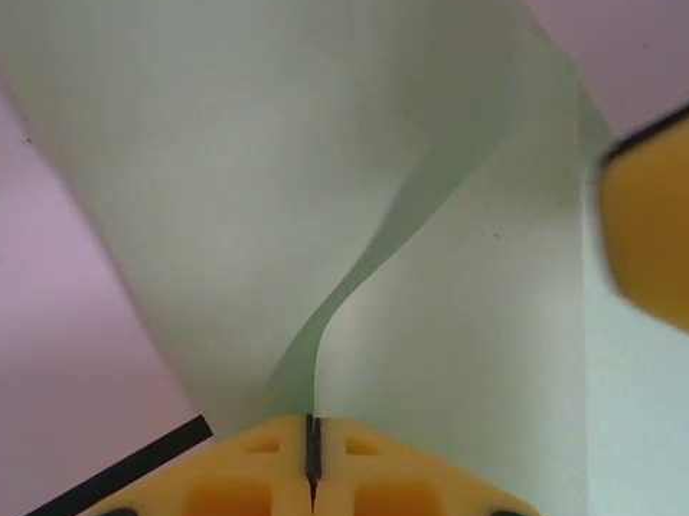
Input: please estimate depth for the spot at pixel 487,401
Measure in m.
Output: 0.107 m
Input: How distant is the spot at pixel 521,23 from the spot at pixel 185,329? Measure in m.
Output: 0.092 m
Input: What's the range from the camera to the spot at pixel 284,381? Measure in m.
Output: 0.099 m
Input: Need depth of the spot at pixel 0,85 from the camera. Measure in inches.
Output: 3.8 in
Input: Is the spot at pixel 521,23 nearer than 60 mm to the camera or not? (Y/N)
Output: N
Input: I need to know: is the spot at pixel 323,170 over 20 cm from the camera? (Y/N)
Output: N
